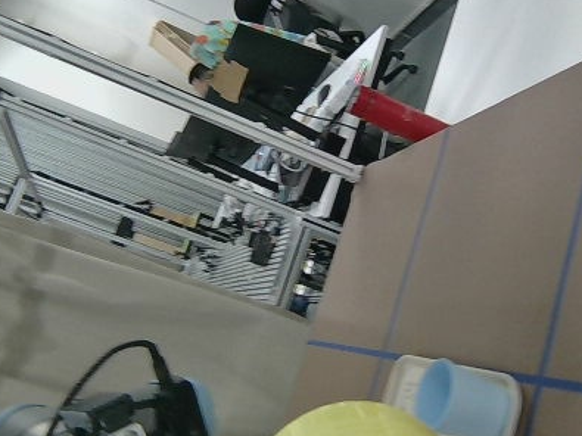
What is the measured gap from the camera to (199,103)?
1426 mm

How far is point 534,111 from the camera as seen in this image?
90.3 cm

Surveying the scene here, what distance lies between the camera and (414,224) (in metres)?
1.143

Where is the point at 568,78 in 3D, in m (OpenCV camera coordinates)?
(0.355, -0.179, 0.850)

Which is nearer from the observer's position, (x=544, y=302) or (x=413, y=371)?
(x=544, y=302)

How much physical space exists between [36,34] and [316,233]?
1.038 m

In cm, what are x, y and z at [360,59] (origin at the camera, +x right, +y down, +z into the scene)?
(24.3, -55.7, 237.0)

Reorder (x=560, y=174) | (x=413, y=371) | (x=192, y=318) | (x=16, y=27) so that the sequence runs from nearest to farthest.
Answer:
(x=560, y=174) < (x=413, y=371) < (x=16, y=27) < (x=192, y=318)

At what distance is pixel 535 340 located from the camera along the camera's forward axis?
0.724 m

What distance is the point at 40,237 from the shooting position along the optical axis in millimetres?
1874

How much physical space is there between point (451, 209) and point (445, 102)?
1.709 feet

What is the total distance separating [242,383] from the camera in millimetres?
1963

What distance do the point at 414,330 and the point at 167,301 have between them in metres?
1.066

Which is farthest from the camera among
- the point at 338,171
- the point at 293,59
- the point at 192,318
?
the point at 293,59

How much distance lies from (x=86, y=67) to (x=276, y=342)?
0.970 metres

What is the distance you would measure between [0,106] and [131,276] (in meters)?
0.598

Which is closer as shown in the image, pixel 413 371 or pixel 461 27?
pixel 413 371

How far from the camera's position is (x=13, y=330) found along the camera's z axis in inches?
72.47

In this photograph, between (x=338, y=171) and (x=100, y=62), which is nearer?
(x=100, y=62)

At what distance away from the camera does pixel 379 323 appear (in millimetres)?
1132

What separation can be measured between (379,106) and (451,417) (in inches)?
30.61

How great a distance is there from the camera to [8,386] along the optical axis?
5.965ft

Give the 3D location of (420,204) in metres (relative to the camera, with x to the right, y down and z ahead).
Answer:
(0.222, -0.024, 1.153)
